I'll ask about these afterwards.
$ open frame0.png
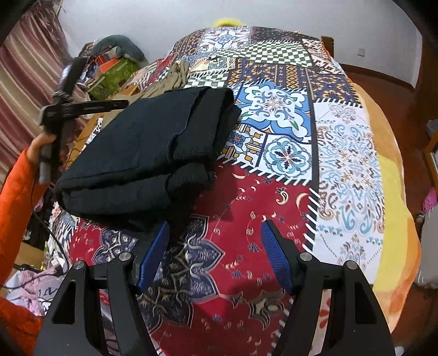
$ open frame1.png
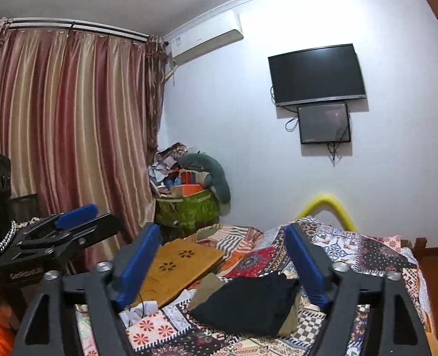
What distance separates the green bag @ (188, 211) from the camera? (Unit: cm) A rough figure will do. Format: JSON {"result_cm": 170}
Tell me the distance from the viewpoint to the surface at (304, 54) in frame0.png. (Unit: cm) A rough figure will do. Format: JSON {"result_cm": 32}
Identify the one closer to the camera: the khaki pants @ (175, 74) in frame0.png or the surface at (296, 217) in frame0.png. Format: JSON {"result": "surface at (296, 217) in frame0.png"}
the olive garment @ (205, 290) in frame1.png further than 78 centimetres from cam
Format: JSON {"result": false}
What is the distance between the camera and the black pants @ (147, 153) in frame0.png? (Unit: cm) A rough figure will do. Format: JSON {"result_cm": 14}
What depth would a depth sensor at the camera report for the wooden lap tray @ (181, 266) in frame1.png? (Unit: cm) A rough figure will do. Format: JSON {"result_cm": 86}
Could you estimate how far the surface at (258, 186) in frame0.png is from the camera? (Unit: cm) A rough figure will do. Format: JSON {"result_cm": 17}
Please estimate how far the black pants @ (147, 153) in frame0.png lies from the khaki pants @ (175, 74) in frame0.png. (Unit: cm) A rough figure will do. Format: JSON {"result_cm": 34}
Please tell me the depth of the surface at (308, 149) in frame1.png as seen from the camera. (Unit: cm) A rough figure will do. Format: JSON {"result_cm": 147}
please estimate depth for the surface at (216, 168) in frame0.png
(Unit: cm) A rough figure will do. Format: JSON {"result_cm": 18}
